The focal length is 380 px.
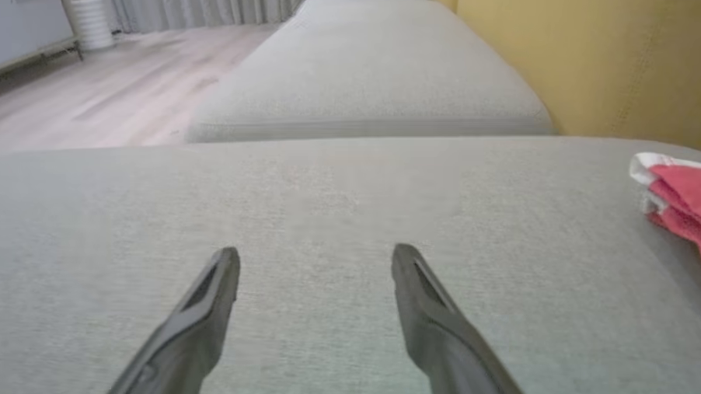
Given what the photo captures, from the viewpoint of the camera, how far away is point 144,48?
2.83 meters

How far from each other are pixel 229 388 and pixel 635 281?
0.734 feet

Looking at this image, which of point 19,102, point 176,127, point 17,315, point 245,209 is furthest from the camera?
point 19,102

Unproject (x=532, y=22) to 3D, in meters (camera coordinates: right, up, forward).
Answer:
(0.321, 0.309, 0.734)

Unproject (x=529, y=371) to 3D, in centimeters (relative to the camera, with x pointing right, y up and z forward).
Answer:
(8.1, -7.9, 17.5)

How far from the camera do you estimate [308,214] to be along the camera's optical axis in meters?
0.27

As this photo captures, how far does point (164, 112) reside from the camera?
163.1 cm

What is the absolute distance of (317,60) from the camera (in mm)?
705

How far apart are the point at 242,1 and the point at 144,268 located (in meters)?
3.74

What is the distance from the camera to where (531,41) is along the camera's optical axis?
0.73 meters

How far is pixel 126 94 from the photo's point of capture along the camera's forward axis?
189.4cm

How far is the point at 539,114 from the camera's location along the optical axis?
0.58 metres

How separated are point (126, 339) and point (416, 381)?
0.15 meters

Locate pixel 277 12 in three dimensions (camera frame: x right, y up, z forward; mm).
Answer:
(-654, 1627, 3448)

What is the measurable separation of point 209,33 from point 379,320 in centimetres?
349.2

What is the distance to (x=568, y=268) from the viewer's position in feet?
0.76

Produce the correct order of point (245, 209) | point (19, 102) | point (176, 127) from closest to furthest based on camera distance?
1. point (245, 209)
2. point (176, 127)
3. point (19, 102)

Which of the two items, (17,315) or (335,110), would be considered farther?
(335,110)

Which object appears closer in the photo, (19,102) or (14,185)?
(14,185)

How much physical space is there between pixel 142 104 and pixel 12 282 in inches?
69.61

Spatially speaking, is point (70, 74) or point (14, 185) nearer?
point (14, 185)

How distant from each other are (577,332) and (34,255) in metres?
0.33

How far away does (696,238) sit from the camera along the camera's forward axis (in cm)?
21.3
